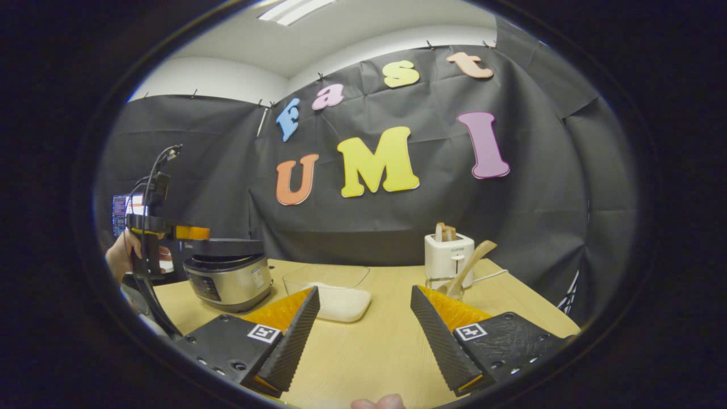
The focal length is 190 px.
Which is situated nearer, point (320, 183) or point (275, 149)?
point (320, 183)

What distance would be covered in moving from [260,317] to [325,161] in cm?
93.5

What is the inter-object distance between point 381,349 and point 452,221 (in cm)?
56.8

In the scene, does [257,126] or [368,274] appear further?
[257,126]

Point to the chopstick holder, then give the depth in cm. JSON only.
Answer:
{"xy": [448, 289], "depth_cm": 28.4}

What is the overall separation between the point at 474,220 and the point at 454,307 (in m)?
0.65

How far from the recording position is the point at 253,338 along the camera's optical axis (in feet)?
0.19

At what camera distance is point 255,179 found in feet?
3.69

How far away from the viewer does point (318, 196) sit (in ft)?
3.04

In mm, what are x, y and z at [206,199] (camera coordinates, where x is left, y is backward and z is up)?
(963, -872, 156)

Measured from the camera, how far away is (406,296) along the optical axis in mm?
482

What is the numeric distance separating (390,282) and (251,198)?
3.631ft

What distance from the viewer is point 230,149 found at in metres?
0.97

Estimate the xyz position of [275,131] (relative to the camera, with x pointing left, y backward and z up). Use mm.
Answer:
(602, -1102, 733)

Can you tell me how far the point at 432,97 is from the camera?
0.63 meters

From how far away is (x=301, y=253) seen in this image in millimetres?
1029

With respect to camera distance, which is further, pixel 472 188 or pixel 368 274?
pixel 368 274

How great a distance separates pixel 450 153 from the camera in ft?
2.00

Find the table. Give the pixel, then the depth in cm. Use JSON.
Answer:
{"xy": [375, 353], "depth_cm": 24.3}
